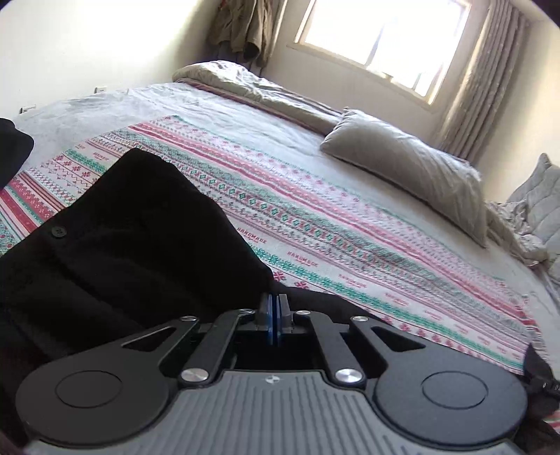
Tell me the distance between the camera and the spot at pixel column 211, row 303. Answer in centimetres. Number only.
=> 18.2
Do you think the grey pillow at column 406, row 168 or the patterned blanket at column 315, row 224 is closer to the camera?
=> patterned blanket
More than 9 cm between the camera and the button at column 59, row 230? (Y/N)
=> Y
